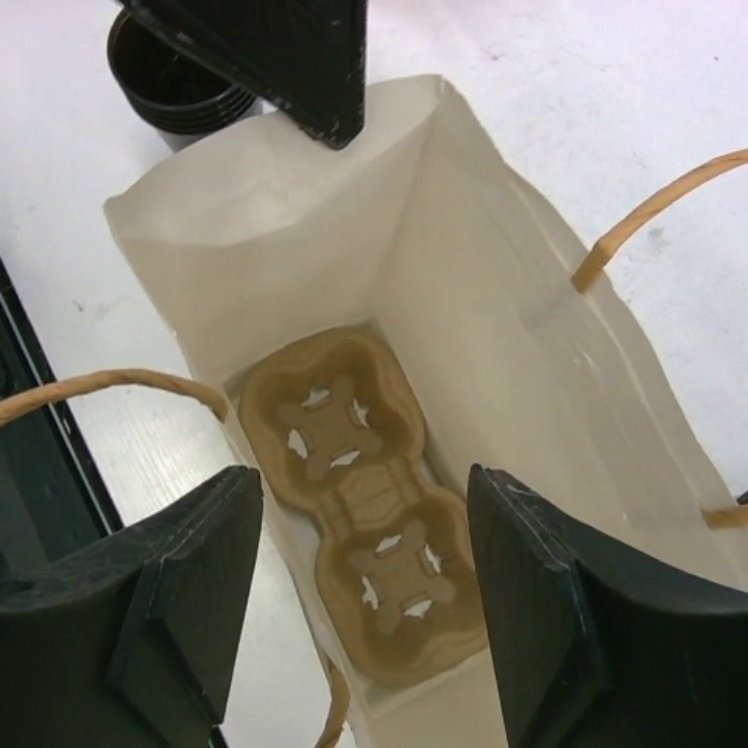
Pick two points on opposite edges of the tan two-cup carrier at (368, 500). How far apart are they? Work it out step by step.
Real size ≈ 21.3 cm
Edge pixels: (299, 342), (443, 672)
Size in the image = √((443 − 299)² + (672 − 342)²) = 360 px
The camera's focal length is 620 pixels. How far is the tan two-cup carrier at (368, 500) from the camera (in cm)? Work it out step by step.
Depth = focal length × real size ÷ size in the image = 620 × 21.3 ÷ 360 = 36.7 cm
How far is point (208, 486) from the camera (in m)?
0.122
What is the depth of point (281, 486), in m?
0.374
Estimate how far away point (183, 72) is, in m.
0.413
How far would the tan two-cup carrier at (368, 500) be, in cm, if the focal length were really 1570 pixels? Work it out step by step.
Depth = focal length × real size ÷ size in the image = 1570 × 21.3 ÷ 360 = 92.9 cm
